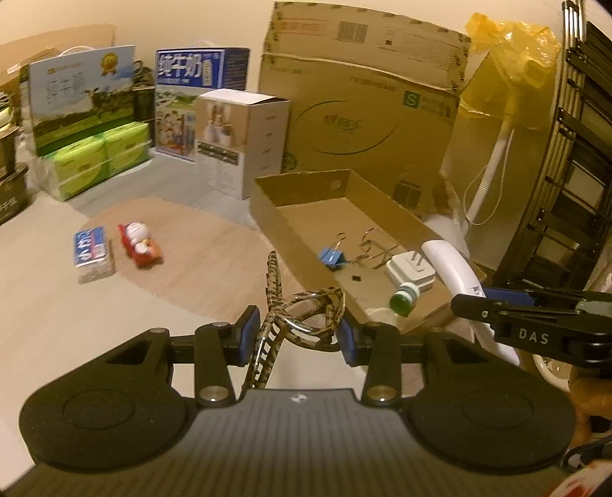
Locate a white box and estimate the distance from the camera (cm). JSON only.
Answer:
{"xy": [241, 142], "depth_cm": 45.8}

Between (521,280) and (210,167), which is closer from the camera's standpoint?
(210,167)

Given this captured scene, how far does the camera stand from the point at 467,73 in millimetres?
372

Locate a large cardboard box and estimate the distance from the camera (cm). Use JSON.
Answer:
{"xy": [367, 111], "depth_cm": 47.4}

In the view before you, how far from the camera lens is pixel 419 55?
0.387 meters

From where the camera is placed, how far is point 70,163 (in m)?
0.407

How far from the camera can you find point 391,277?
39.3 cm

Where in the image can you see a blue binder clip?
(332, 257)

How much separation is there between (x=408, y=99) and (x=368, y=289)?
1.106 feet

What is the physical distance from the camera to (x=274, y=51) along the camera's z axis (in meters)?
0.480

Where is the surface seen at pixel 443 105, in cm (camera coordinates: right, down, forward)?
(25.5, -24.0, 41.3)

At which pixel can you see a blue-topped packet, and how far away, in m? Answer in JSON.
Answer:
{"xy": [92, 254], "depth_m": 0.301}

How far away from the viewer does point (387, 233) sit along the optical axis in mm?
494

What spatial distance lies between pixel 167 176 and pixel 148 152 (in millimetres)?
123

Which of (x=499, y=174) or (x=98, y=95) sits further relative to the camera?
(x=499, y=174)

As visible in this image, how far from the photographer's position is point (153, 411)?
0.160 feet

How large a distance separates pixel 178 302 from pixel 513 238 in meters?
1.060

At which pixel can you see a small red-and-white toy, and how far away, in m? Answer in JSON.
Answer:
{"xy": [140, 245], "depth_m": 0.328}

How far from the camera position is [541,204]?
0.729 m

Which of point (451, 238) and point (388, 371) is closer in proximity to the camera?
point (388, 371)

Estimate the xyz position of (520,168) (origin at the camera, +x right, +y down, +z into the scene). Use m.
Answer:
(0.910, -0.304, 0.880)

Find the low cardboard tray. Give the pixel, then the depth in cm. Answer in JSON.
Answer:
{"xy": [268, 208], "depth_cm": 40.6}

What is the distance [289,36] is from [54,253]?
0.569m
